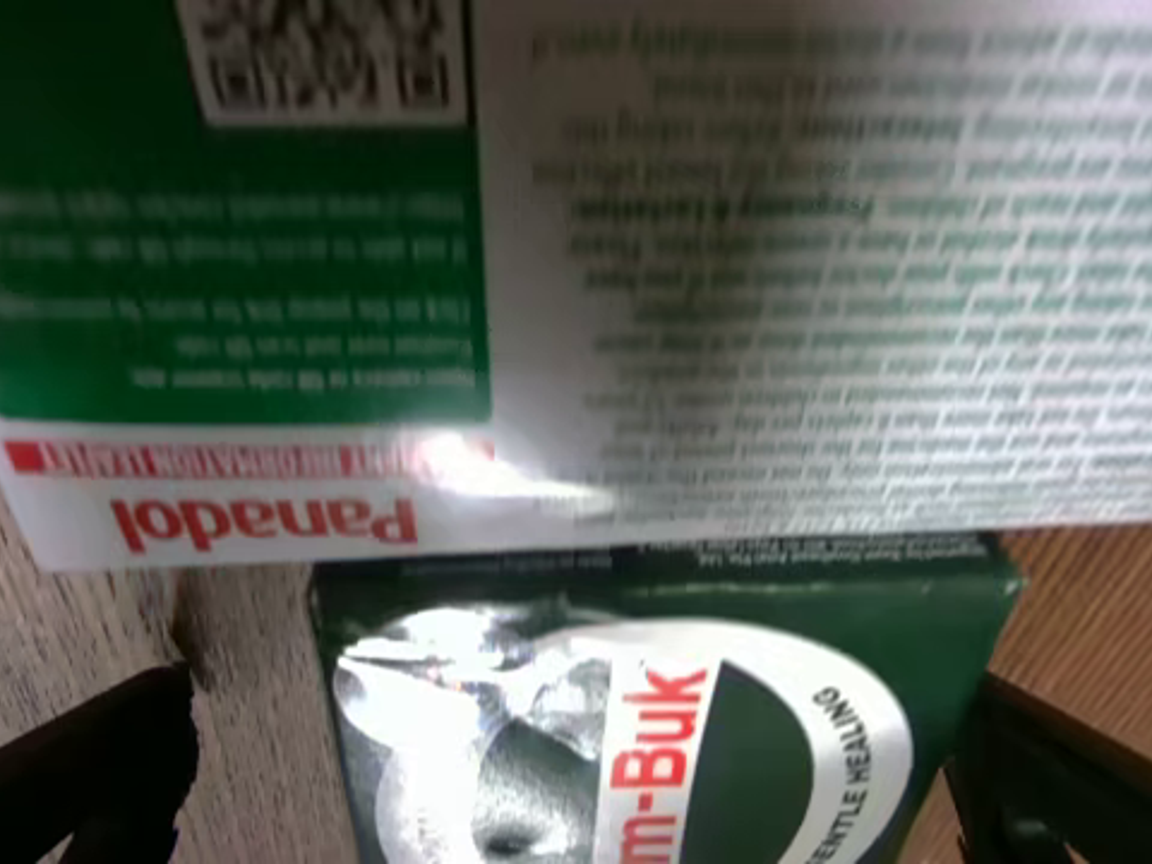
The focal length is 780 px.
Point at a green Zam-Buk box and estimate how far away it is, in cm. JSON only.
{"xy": [654, 704], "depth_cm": 7.7}
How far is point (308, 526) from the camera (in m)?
0.059
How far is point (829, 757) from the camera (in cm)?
8.3
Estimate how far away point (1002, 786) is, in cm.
8.2
